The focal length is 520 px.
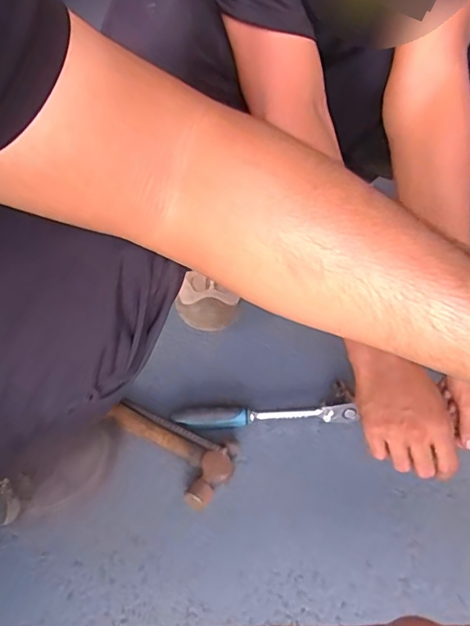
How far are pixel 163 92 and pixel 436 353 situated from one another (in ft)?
0.628

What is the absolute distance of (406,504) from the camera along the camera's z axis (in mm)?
620

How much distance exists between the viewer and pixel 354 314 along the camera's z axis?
27.6 cm

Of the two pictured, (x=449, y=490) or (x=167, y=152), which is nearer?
(x=167, y=152)

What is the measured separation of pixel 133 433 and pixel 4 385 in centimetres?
34.7

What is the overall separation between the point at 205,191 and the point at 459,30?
0.478m

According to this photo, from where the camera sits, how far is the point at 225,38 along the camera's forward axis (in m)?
0.501

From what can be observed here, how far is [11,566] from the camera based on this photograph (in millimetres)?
561

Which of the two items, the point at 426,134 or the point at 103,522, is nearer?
the point at 103,522

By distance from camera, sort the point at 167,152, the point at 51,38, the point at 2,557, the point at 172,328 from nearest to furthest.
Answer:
the point at 51,38 → the point at 167,152 → the point at 2,557 → the point at 172,328

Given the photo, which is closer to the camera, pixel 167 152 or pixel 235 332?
pixel 167 152

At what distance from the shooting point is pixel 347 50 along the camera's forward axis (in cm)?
60.7

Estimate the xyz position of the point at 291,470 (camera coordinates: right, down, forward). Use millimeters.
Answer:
(71, 197, 659)

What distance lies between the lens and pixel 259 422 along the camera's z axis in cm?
70.5

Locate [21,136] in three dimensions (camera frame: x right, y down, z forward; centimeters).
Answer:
(-9.3, -7.7, 21.9)

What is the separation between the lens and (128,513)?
0.596 meters

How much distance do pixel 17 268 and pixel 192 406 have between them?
404 millimetres

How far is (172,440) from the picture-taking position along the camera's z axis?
65.2 centimetres

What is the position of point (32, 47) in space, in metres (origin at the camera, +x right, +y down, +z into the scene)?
(-0.083, -0.109, 0.206)

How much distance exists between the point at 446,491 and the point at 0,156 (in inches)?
24.00

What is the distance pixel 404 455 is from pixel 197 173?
42.1cm

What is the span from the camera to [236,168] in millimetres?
259

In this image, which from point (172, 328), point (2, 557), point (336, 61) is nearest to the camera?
point (2, 557)
